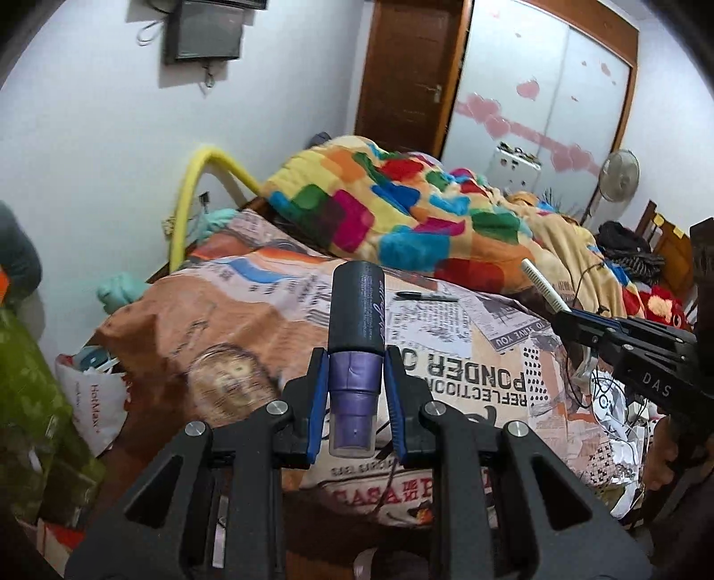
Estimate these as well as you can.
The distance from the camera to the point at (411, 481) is 12.5 inches.
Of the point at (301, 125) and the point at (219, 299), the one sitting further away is the point at (301, 125).
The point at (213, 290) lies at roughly 16.7 inches from the camera.
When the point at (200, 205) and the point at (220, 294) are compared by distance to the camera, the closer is the point at (220, 294).
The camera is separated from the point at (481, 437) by 2.6 inches.
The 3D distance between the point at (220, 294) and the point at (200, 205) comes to 38.9 inches.
